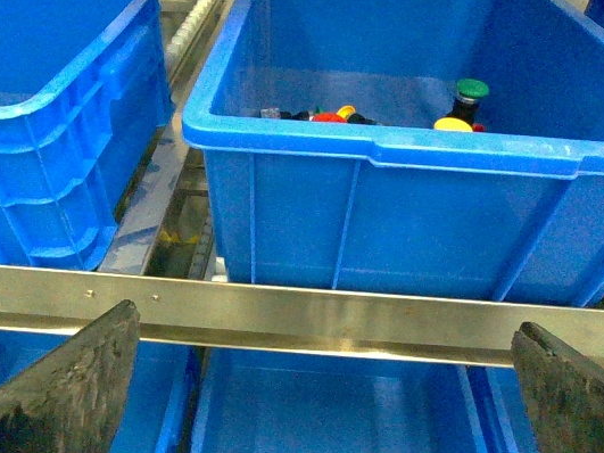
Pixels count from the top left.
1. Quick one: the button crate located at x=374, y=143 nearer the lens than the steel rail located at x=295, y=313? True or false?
true
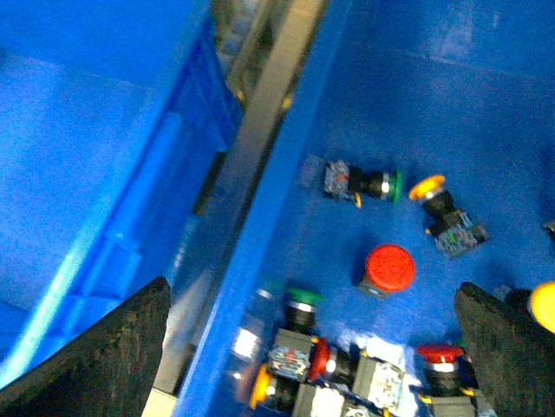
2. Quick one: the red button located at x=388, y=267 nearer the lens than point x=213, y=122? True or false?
true
